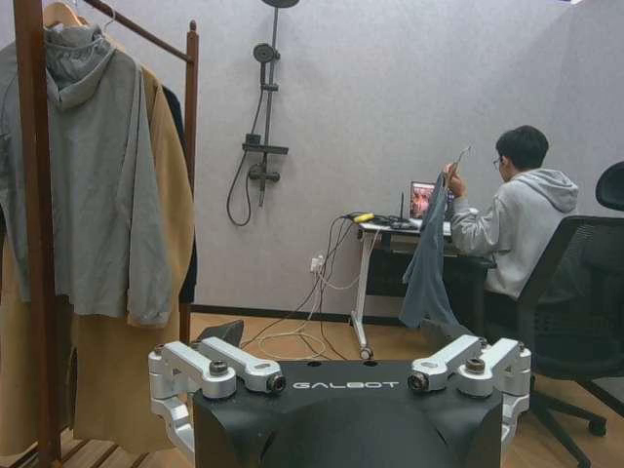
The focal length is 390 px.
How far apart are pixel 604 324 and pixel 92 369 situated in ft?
5.785

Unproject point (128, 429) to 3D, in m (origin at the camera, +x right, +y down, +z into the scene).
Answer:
(-0.513, 0.524, 1.059)

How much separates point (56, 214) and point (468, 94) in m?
2.307

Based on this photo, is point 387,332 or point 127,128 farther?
point 387,332

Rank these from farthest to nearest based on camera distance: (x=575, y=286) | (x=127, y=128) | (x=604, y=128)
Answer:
(x=604, y=128) → (x=575, y=286) → (x=127, y=128)

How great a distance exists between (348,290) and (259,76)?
4.733ft

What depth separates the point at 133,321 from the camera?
920mm

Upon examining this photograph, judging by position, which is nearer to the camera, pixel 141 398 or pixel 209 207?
pixel 141 398

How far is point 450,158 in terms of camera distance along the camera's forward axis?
7.882ft

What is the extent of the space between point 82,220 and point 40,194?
0.339ft

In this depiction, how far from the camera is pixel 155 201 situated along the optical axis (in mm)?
910

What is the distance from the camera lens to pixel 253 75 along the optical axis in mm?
2294

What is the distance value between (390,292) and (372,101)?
1.178 m

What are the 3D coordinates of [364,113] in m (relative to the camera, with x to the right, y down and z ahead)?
(0.311, -0.778, 2.369)

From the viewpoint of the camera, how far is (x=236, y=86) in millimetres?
2299

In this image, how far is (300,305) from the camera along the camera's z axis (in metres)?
2.554

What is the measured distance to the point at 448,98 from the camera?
2.380 metres

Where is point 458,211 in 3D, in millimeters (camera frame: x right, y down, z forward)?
(623, -124, 1653)

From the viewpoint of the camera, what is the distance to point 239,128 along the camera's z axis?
2.343 metres

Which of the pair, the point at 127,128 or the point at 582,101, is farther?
the point at 582,101

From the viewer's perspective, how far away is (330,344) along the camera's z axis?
225.0 cm

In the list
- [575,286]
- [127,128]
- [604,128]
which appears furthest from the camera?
[604,128]

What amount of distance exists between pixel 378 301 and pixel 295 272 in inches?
22.69
